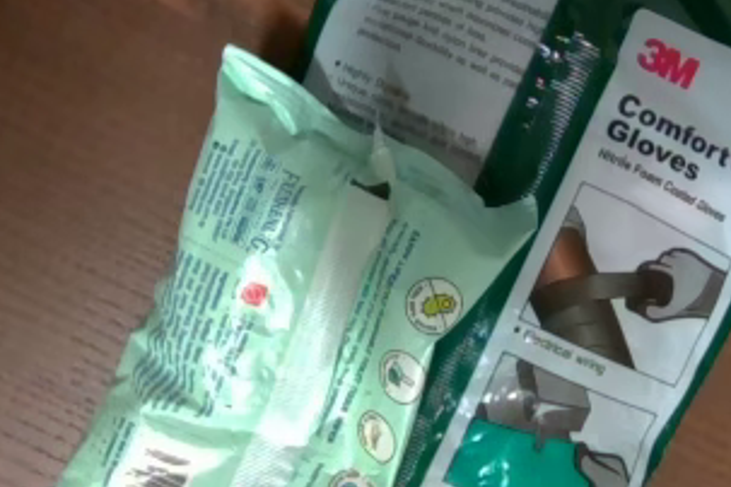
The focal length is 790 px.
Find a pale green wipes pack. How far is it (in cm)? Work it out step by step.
Pixel: (343, 254)
Opposite edges: (154, 301), (413, 419)
Size in the image = sqrt((413 - 154)**2 + (419 - 301)**2) = 285 px
True size ~ 6.7 cm
Distance = focal length * true size / size in the image = 790 * 6.7 / 285 = 18.6 cm
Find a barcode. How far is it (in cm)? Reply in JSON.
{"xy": [155, 478], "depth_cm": 18.6}
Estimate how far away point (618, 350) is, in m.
0.207
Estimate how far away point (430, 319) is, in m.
0.176
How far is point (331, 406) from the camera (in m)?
0.185
